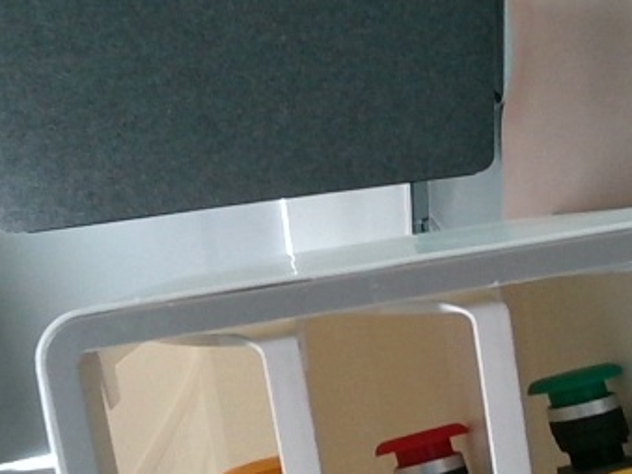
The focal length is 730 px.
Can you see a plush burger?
No
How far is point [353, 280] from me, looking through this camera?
The camera is 0.216 m from point [353, 280].
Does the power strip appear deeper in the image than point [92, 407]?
No power strip in view, so I can't say.
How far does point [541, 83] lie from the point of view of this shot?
That's 0.568 m.
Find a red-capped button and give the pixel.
[422, 458]
